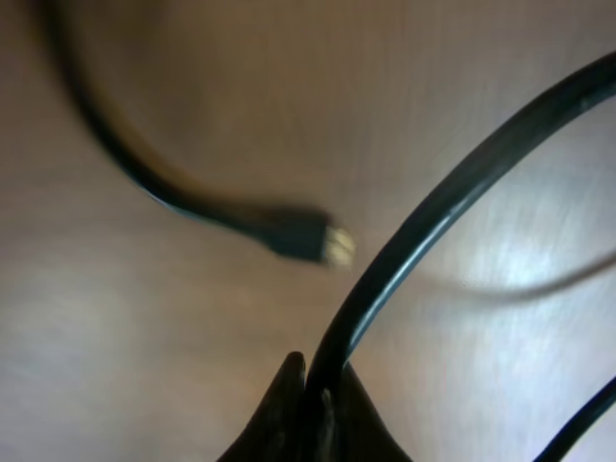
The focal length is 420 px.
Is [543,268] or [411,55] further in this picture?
[543,268]

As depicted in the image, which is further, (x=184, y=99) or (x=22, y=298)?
(x=22, y=298)

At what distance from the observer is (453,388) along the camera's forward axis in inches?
7.75

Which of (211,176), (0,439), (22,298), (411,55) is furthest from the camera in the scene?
(0,439)

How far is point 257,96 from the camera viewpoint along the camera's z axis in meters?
0.13

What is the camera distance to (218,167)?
0.474 ft

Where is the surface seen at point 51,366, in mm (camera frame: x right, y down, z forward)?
(-120, 64, 198)

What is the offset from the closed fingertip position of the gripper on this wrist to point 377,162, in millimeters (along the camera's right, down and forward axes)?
(21, -58, 46)

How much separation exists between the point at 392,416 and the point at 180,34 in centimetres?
19.2

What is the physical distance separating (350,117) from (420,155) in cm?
2.7

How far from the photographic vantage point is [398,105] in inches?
5.17

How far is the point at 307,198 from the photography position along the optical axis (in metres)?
0.15

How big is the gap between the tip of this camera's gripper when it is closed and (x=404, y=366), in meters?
0.11

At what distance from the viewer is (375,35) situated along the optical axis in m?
0.12

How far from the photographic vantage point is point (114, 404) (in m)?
0.21

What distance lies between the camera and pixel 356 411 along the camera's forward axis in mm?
66

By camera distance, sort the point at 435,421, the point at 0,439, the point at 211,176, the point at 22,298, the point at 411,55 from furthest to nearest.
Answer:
the point at 0,439
the point at 435,421
the point at 22,298
the point at 211,176
the point at 411,55

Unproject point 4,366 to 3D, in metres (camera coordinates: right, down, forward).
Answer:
(-0.143, 0.064, 0.200)

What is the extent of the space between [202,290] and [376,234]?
7.5 cm

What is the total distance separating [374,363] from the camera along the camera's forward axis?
0.19 meters

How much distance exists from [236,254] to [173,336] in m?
0.05

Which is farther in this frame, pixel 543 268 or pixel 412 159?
pixel 543 268

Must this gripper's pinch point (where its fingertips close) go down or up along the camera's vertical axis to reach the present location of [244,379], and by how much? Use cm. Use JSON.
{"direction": "down", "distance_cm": 3.6}

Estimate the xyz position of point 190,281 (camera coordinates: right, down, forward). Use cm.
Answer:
(-4.7, 2.0, 17.0)

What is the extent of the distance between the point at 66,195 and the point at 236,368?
0.10m

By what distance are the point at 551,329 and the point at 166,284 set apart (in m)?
0.16

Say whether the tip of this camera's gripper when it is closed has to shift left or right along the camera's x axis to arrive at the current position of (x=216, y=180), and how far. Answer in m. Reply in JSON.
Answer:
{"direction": "left", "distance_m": 0.035}
